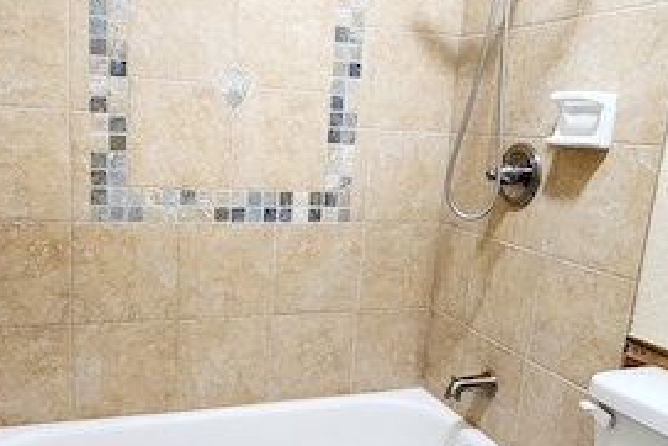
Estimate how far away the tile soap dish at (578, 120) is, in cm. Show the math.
Opposite edges: (549, 99), (617, 99)
True size ≈ 15.2 cm
Size in pixels = 617 - 549 = 68 px
Focal length ≈ 640 px
Distance = focal length * true size / size in pixels = 640 * 15.2 / 68 = 143.1 cm
